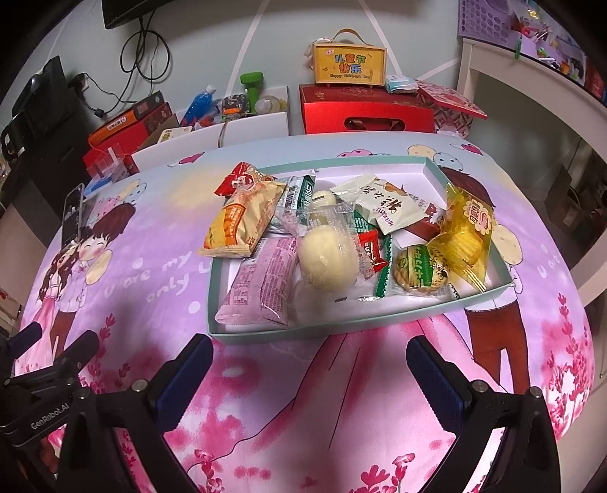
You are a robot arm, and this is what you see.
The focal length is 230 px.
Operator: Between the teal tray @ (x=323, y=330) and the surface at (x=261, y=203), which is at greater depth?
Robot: The surface at (x=261, y=203) is the more distant one.
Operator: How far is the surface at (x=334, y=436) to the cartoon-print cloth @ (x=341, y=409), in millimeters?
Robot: I get 23 mm.
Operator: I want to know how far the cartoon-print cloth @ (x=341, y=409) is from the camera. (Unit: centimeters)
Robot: That's 15.5 cm.
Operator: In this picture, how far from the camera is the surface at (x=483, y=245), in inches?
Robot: Around 6.3 in.
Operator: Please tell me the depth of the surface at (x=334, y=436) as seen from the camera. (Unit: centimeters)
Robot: Somewhere near 14.2 cm.
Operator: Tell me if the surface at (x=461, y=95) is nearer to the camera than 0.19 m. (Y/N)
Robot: N
